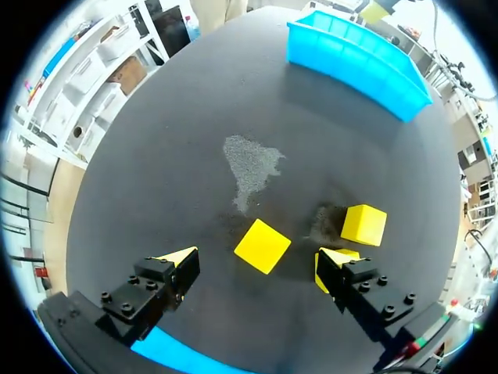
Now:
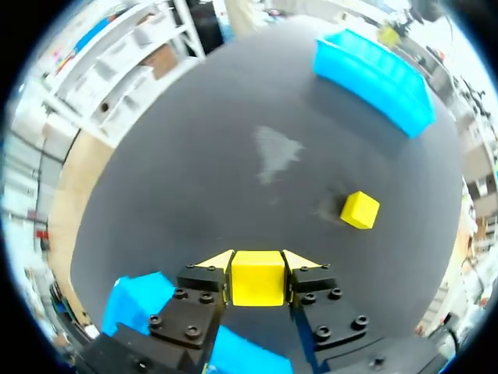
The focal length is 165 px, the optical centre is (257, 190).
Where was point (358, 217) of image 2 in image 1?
[364, 236]
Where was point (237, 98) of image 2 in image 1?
[197, 106]
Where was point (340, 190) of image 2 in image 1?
[335, 203]
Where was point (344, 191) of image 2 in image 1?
[340, 203]
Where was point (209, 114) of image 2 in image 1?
[168, 131]
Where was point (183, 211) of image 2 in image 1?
[156, 253]
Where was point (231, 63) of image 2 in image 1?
[189, 66]
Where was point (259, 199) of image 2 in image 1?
[239, 231]
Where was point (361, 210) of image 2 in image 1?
[367, 226]
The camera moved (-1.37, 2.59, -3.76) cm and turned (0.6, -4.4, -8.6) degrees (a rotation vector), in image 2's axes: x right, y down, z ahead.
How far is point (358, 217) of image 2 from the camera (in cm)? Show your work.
Same point in image 1: (364, 236)
Lens distortion: too large to triangulate
Depth ≈ 14.4 cm
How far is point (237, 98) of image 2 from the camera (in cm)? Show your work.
Same point in image 1: (197, 106)
Lens distortion: too large to triangulate
Depth ≈ 21.9 cm
